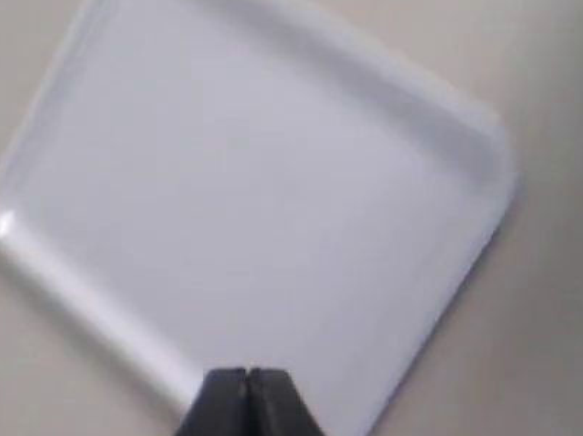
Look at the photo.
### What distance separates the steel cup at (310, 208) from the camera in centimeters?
No steel cup in view

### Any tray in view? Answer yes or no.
Yes

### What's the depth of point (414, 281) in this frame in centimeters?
36.1

